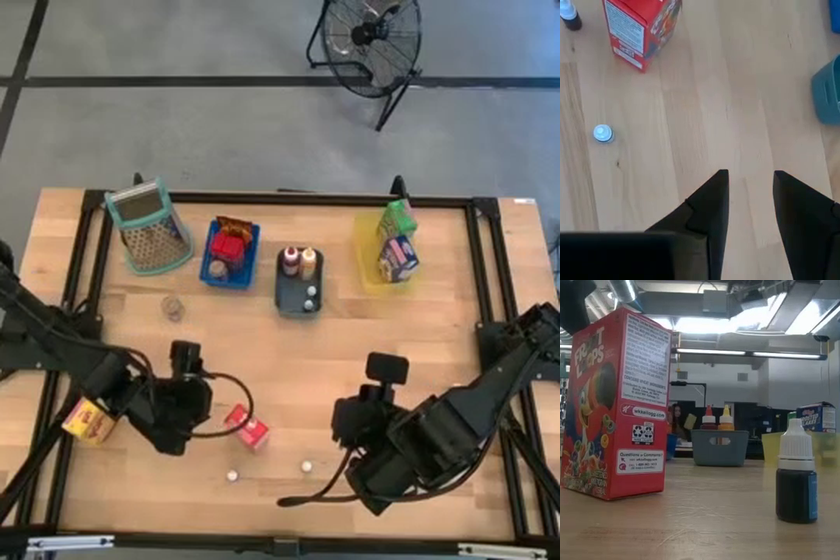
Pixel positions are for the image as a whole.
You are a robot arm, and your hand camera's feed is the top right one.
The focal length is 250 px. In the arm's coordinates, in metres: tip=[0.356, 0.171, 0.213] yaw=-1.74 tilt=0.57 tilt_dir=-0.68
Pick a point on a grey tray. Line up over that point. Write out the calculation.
Grey tray: at (832, 81)
Spot straight below the gripper: (685, 174)
Gap right in the picture ≈ 0.188 m
Gap up in the picture ≈ 0.127 m
Picture right, in the arm's axes = (cos(yaw), sin(yaw)) = (cos(-1.74), sin(-1.74)) = (-0.168, -0.986)
Picture up, in the arm's axes = (-sin(yaw), cos(yaw)) = (0.986, -0.168)
Move = gap right × picture right + gap up × picture up = 0.188 × (-0.168, -0.986) + 0.127 × (0.986, -0.168) = (0.094, -0.207) m
Goal = tip + move = (0.356, 0.171) + (0.094, -0.207) = (0.450, -0.036) m
Distance to move = √(0.094² + (-0.207)²) = 0.227 m
Lined up to begin with (within 0.02 m)? 0.227 ≥ 0.02, so no
